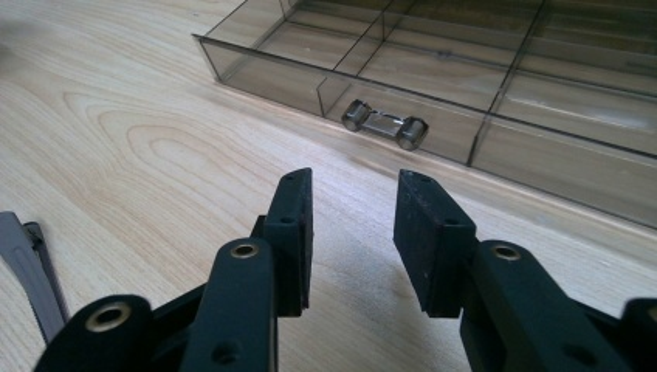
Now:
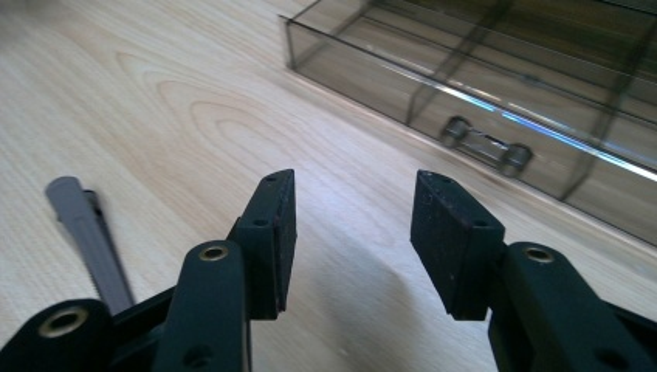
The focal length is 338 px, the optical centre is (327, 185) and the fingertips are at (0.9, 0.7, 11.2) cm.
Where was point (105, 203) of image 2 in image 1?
[46, 232]
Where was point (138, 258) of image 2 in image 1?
[73, 276]
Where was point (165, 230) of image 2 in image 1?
[98, 248]
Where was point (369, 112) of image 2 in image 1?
[289, 110]
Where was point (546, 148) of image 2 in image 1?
[445, 118]
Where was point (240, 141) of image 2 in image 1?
[171, 157]
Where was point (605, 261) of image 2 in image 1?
[507, 217]
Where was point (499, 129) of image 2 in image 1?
[397, 106]
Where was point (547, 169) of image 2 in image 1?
[451, 137]
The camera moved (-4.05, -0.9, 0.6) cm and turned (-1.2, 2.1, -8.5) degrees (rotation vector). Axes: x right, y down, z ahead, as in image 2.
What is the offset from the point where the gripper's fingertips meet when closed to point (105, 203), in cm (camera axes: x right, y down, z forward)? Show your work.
In image 1: (46, 232)
Lens distortion: small
Corrected for the turn = (46, 232) rotated by (1.2, -2.1, 8.5) degrees = (21, 182)
Disparity in x = 21 - 105 = -84 px
Pixels from centre = 21 - 327 = -306 px
Depth = (focal length * move right - pixels from centre * move ahead) / disparity = (338 * (-4.05) - (-306) * 0.6) / (-84) = (-1368.9 - (-183.6)) / (-84) = -1185.3 / (-84) = 14.1 cm
Right of the camera = (x - centre x) * depth / focal length = (105 - 327) * 14.1 / 338 = -9.3 cm
Down from the camera = (y - centre y) * depth / focal length = (203 - 185) * 14.1 / 338 = 0.8 cm
From the fingertips = (right, down, depth) - fingertips = (-9.3, 0.8, 14.1) - (0.9, 0.7, 11.2) = (-10.2, 0.1, 2.9) cm
Is that point where the fingertips would close? no
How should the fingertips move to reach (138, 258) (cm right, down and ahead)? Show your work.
In image 1: (73, 276)
Lens distortion: small
Corrected for the turn = (73, 276) rotated by (1.2, -2.1, 8.5) degrees = (44, 231)
Disparity in x = 44 - 138 = -94 px
Pixels from centre = 44 - 327 = -283 px
Depth = (focal length * move right - pixels from centre * move ahead) / disparity = (338 * (-4.05) - (-283) * 0.6) / (-94) = (-1368.9 - (-169.8)) / (-94) = -1199.1 / (-94) = 12.8 cm
Right of the camera = (x - centre x) * depth / focal length = (138 - 327) * 12.8 / 338 = -7.2 cm
Down from the camera = (y - centre y) * depth / focal length = (258 - 185) * 12.8 / 338 = 2.8 cm
From the fingertips = (right, down, depth) - fingertips = (-7.2, 2.8, 12.8) - (0.9, 0.7, 11.2) = (-8.1, 2.1, 1.6) cm
Is that point where the fingertips would close? no
